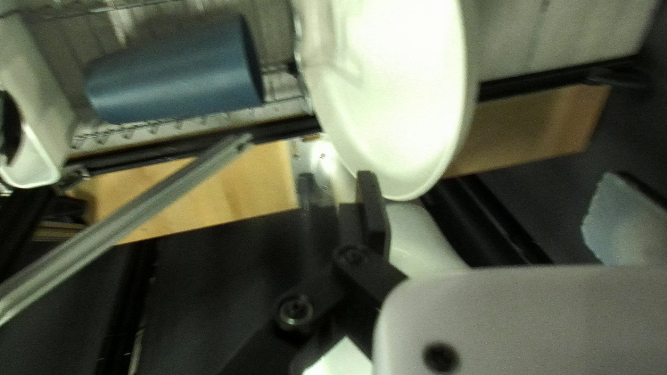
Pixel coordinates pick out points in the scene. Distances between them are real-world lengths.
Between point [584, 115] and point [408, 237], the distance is 0.395 metres.
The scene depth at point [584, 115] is 0.561 metres.
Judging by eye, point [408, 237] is 0.361 metres from the camera.
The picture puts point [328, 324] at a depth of 0.102 metres.
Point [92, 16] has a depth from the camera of 0.368 metres.
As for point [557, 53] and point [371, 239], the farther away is point [557, 53].
